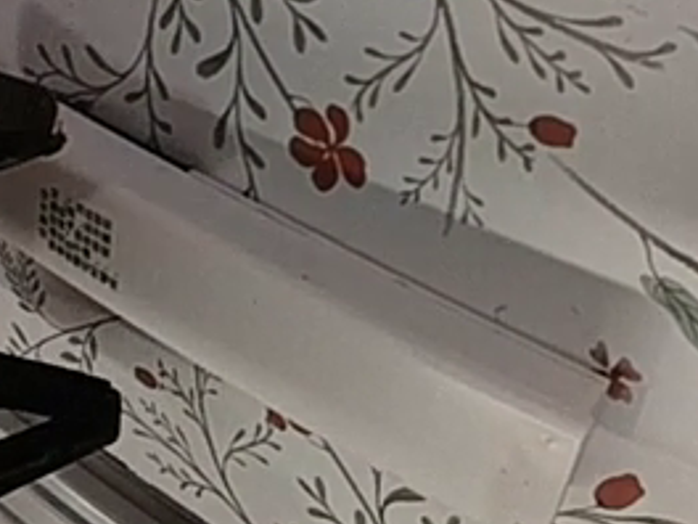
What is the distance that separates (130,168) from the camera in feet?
0.599

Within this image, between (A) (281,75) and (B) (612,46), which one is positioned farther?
(A) (281,75)

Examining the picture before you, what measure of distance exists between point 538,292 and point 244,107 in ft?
0.236

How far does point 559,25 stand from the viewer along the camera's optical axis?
14.0 cm

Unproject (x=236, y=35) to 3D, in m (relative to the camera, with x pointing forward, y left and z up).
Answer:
(0.181, 0.024, 0.046)

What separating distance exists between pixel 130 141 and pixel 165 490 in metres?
0.109

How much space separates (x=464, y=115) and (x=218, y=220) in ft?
0.166

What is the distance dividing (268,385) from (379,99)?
2.23 inches

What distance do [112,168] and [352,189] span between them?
5.1 cm

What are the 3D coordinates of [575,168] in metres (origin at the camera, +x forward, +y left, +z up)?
(0.147, -0.038, 0.016)

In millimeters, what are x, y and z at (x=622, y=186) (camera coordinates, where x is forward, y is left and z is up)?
(143, -45, 12)

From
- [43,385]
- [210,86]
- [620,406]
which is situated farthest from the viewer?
[43,385]

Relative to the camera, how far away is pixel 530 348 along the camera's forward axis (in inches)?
5.98

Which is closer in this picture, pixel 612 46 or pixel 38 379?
pixel 612 46

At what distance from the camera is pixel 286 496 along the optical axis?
0.220 m

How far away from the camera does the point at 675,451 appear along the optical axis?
6.06 inches

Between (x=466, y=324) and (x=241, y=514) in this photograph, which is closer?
(x=466, y=324)

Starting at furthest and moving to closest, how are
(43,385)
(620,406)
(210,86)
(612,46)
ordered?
(43,385) > (210,86) > (620,406) > (612,46)

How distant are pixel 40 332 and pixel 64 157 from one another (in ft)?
0.303

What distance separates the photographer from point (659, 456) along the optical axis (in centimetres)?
15.6

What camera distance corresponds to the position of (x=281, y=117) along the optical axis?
181 millimetres

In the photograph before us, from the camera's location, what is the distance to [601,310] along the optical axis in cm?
15.3

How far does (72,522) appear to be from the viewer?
0.293 metres
